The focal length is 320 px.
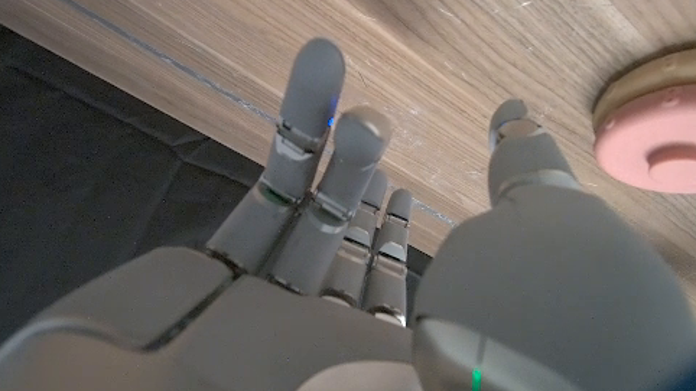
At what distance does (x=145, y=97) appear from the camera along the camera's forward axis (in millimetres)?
617

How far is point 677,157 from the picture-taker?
6.61 inches

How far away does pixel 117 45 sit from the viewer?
1.533 ft

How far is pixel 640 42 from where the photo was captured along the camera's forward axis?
17.0cm

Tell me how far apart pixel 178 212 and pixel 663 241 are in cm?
73.1

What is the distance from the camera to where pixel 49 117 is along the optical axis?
614mm

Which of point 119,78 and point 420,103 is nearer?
point 420,103

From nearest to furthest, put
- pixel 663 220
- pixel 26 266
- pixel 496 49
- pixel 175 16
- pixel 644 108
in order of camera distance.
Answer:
pixel 644 108 → pixel 496 49 → pixel 663 220 → pixel 175 16 → pixel 26 266

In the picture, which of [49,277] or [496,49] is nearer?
[496,49]

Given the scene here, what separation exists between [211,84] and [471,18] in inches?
14.16

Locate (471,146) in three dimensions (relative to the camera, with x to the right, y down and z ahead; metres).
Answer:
(0.124, -0.045, 0.319)

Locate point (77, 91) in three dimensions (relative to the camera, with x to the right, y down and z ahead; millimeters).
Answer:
(-489, -172, 628)

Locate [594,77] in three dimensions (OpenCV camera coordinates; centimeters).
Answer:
(15.5, -6.8, 19.9)

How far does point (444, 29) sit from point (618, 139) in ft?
0.407

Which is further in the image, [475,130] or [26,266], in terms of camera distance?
[26,266]

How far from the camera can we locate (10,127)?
59.7 centimetres

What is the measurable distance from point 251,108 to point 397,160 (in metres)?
0.215

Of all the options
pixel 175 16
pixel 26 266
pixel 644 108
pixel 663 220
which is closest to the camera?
pixel 644 108

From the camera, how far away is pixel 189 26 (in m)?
0.352

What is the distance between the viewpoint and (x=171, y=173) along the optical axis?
0.651 metres

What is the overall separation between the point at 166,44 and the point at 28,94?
16.02 inches

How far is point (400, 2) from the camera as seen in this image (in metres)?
0.216

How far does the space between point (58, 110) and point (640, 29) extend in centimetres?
81.0
